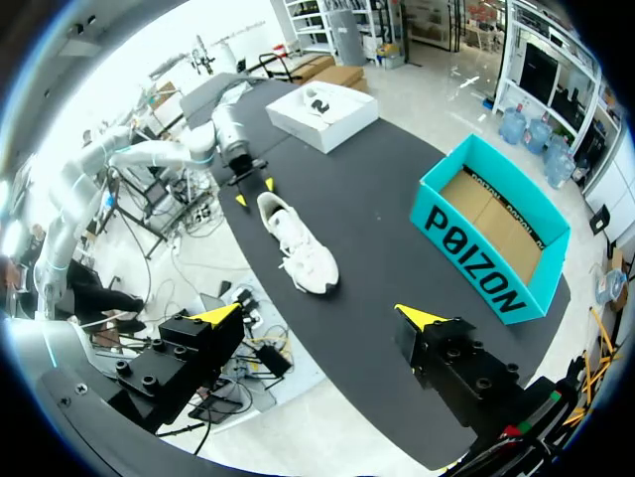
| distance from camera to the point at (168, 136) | 3.0 meters |
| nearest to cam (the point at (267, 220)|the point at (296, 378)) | the point at (267, 220) |
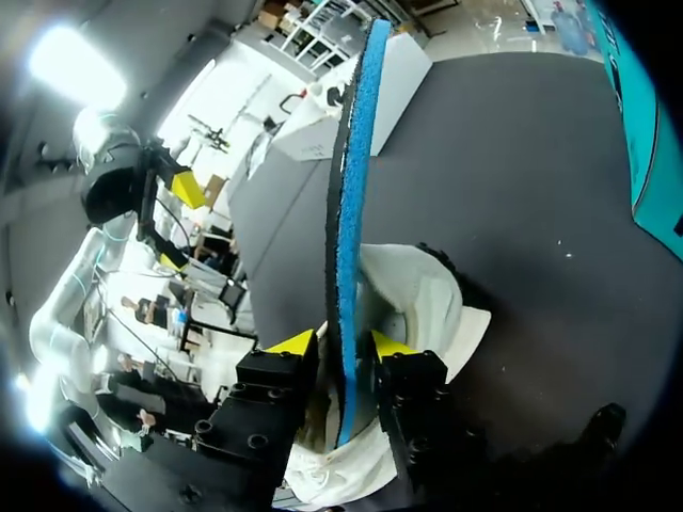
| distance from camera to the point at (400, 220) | 0.3 meters |
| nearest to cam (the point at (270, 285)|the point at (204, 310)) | the point at (270, 285) |
